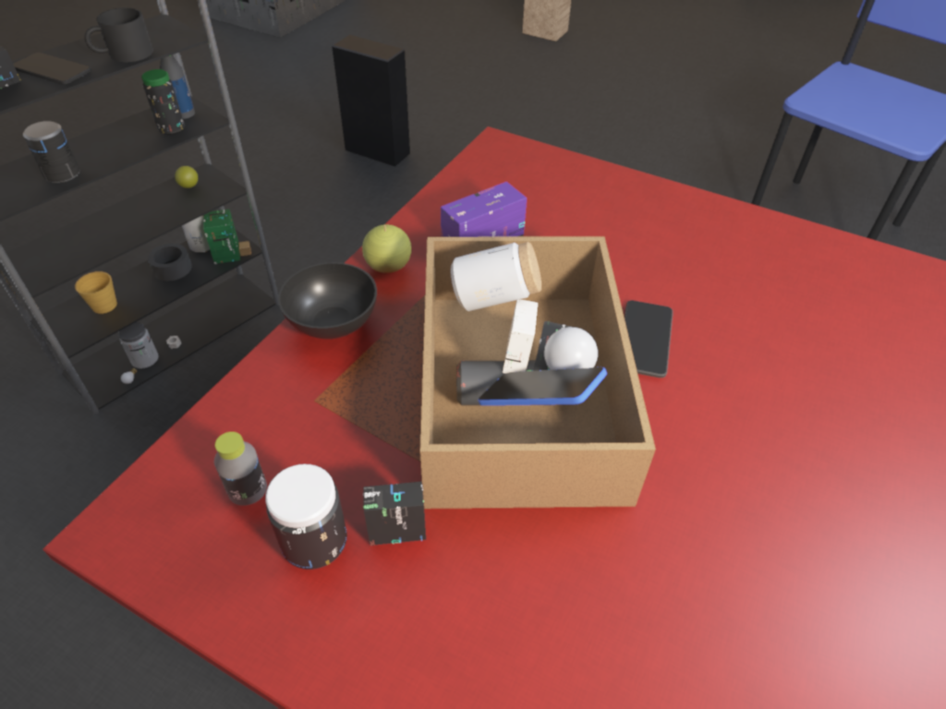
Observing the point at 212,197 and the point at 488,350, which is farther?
the point at 212,197

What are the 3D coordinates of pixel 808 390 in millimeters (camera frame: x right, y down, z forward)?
(477, 52, 1008)

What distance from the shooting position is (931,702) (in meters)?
0.725

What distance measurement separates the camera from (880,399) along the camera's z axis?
1000 mm

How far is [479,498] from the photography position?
853mm

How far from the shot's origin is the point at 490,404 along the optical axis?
0.872 metres

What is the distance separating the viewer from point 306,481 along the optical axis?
30.13 inches

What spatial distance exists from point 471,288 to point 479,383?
12.6 centimetres

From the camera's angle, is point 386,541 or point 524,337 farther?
point 524,337

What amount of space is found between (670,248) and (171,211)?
4.200ft

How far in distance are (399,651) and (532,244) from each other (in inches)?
22.88

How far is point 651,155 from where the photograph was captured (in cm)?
281.0

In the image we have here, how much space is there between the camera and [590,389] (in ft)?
2.639

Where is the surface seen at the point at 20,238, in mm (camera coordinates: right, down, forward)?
(-1520, -390, 2387)

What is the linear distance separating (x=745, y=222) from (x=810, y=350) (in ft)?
1.033

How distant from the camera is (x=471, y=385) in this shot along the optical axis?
931 millimetres

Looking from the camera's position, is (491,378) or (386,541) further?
(491,378)

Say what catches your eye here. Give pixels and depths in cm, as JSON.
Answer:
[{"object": "box", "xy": [520, 336], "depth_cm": 90.1}, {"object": "bowl", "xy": [328, 299], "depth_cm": 110.8}]
